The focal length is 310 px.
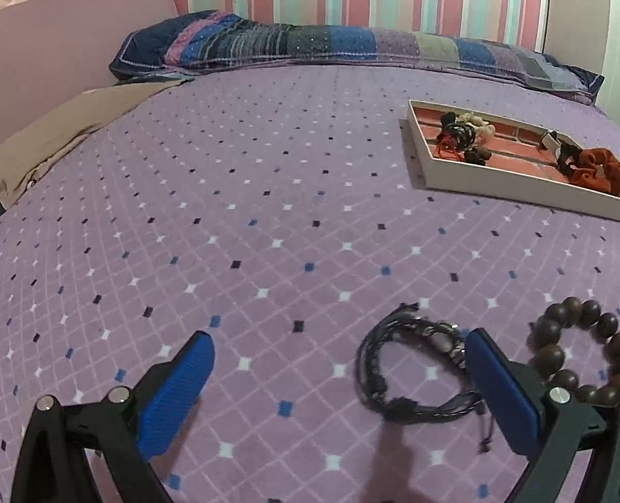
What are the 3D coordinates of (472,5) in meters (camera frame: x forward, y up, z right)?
(1.105, 1.392, 0.877)

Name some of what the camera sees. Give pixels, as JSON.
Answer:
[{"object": "dark braided bracelet", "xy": [413, 369]}, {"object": "tan cloth", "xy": [40, 144]}, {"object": "brown wooden bead bracelet", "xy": [584, 352]}]

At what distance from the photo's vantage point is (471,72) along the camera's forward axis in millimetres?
882

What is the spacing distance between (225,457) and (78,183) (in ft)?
1.443

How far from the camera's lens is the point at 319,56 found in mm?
925

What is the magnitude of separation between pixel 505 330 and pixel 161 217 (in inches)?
11.98

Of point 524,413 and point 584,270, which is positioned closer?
point 524,413

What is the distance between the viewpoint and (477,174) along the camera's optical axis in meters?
0.271

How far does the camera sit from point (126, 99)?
68.6 centimetres

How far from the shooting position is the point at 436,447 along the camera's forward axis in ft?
0.395

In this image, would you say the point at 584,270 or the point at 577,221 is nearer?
the point at 584,270

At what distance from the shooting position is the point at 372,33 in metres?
0.904

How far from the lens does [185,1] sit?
1247mm

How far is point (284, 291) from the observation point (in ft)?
0.652

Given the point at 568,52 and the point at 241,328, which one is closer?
the point at 241,328

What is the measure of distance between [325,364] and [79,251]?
0.845ft

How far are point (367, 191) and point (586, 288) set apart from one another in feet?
0.753

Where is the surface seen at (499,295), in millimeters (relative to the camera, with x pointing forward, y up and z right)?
(188, -33, 136)
